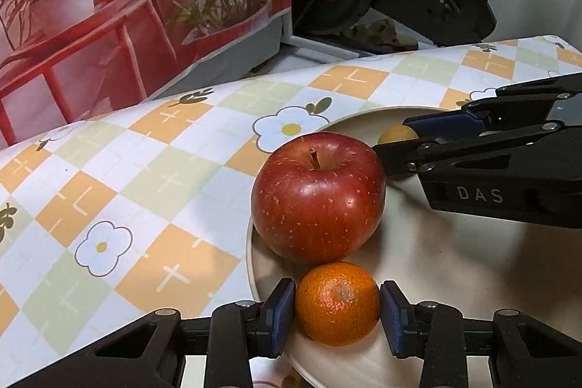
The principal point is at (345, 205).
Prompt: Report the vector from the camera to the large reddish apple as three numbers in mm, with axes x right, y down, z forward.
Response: (-6, -5, 148)

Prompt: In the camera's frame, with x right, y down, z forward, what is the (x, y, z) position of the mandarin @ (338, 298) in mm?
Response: (2, 38, 140)

